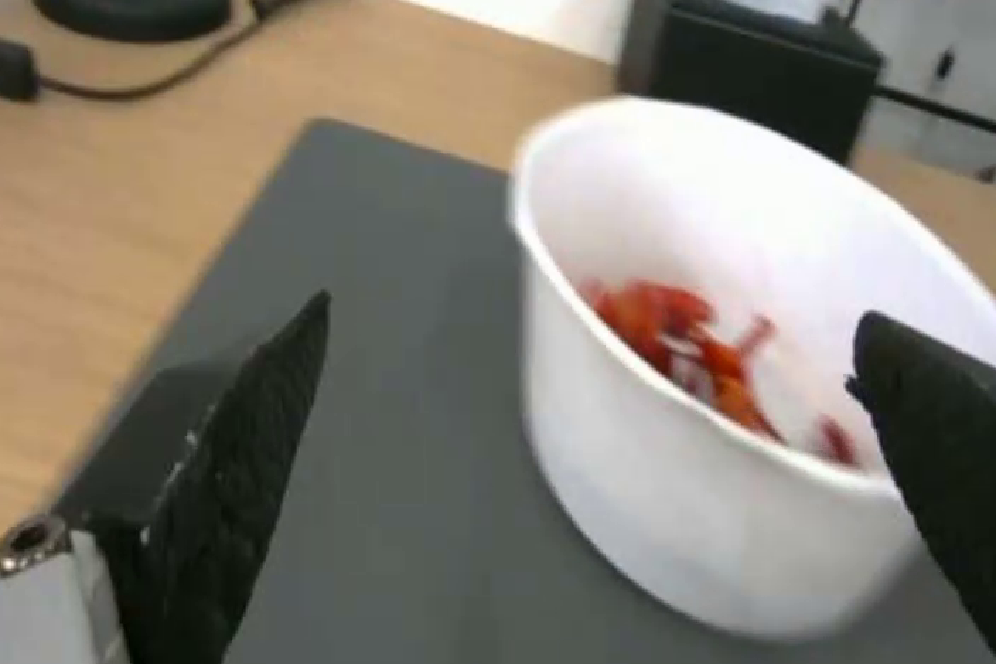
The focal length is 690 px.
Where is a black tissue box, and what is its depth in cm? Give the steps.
Pixel: (794, 77)
Edge pixels: (630, 20), (871, 97)
Size in the image = sqrt((871 - 630)**2 + (97 - 20)**2) = 253 px
True size ~ 21.5 cm
Depth = focal length * true size / size in the image = 690 * 21.5 / 253 = 58.6 cm
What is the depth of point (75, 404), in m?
0.30
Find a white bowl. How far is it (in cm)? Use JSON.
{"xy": [771, 541], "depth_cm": 25.9}
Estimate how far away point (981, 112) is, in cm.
291.4
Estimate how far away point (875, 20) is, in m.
2.79
